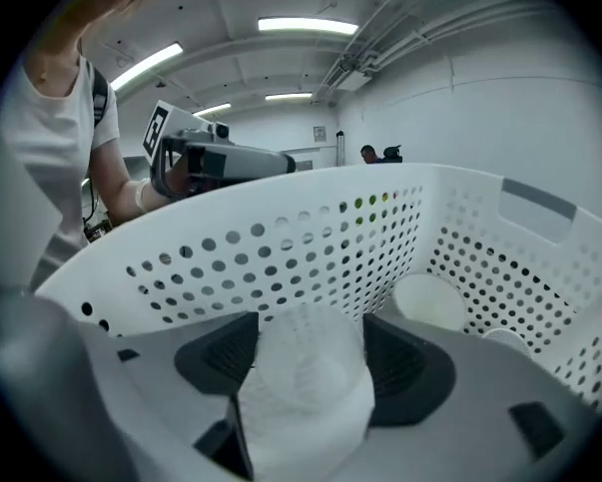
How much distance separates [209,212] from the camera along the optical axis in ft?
0.257

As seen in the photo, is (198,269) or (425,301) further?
(425,301)

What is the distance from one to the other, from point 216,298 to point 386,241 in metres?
0.161

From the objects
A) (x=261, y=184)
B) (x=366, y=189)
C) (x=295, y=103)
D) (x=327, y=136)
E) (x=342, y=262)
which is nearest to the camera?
(x=261, y=184)

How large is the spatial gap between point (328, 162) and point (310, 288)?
606.4cm

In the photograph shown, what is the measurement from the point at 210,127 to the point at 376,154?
158.09 inches

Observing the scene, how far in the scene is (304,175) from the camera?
0.295ft

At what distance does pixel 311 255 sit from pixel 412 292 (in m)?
0.111

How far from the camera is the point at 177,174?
120 mm

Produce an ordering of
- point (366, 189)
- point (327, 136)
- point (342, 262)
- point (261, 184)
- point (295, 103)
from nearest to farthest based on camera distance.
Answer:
point (261, 184) < point (366, 189) < point (342, 262) < point (295, 103) < point (327, 136)

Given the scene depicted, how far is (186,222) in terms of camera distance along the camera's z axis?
7.5 centimetres

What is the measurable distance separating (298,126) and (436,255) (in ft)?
19.457

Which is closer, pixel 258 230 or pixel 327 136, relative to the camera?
pixel 258 230

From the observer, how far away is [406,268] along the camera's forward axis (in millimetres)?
180

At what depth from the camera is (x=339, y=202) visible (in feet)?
0.343

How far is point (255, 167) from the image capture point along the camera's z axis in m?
0.111

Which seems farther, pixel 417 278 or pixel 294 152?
pixel 294 152

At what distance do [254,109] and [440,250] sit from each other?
611.6 cm

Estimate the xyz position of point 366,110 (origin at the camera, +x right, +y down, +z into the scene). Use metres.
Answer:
(1.613, -3.311, 2.858)

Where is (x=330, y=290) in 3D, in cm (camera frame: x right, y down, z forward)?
(2.9, 4.9, 14.2)

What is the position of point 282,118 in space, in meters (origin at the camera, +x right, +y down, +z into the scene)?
(-0.696, -4.183, 4.280)

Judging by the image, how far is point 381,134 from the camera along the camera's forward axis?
2.689 metres

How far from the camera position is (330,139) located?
487.6cm
